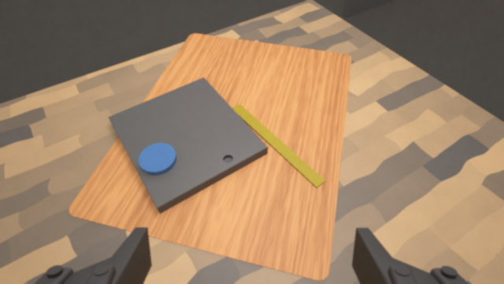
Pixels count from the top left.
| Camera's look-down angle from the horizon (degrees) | 50 |
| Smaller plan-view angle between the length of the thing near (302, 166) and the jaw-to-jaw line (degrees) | 52 |
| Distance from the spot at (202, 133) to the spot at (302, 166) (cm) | 14 |
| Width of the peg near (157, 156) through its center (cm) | 4 |
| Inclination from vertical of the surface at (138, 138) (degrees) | 90 |
